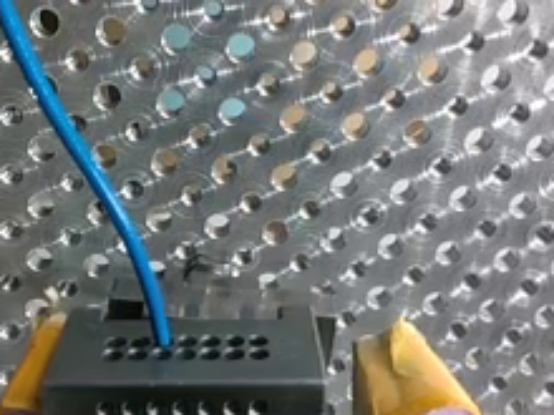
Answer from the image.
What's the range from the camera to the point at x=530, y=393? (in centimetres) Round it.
29 centimetres
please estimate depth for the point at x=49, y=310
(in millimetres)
265 millimetres
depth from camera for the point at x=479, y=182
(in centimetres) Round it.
26 centimetres
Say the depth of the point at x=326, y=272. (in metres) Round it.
0.27 metres
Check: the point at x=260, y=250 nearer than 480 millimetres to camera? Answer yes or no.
yes
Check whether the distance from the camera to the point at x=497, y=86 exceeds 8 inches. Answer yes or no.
yes
